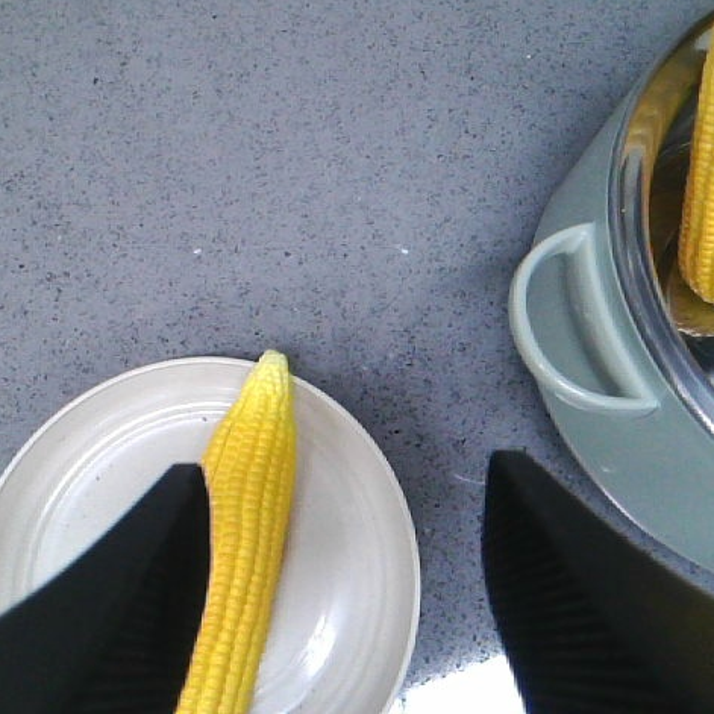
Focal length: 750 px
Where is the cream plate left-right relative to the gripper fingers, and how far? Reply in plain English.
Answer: The sideways correction needed to align the end effector with the cream plate is 0.4 cm right.
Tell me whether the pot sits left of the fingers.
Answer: No
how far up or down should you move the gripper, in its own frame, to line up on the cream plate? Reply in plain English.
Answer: Looking through the wrist camera, the vertical separation between the gripper's forward line and the cream plate is 17.9 cm down.
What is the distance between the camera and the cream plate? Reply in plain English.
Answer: The camera sees the cream plate at a depth of 34.8 cm.
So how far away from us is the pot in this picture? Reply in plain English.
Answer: The pot has a depth from the camera of 25.4 cm.
